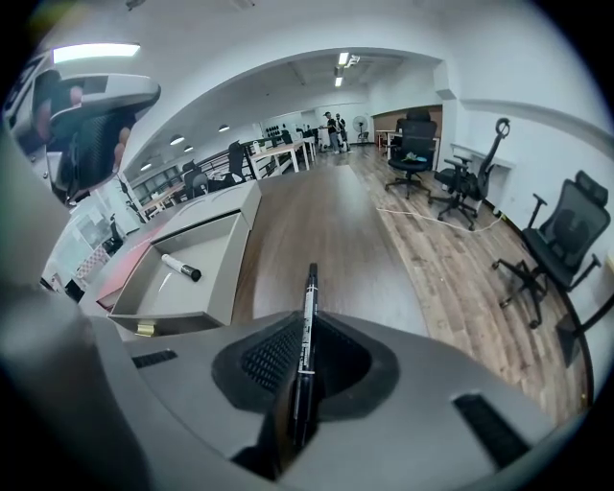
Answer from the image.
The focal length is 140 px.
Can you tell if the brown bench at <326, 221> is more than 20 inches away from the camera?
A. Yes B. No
B
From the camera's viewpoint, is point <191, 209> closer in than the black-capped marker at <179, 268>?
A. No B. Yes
A
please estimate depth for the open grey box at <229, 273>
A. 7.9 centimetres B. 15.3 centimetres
B
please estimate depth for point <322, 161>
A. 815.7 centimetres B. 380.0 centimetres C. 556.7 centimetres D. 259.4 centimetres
B
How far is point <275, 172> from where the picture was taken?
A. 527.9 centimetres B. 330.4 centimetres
B
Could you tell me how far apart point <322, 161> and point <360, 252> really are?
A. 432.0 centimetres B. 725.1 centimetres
A
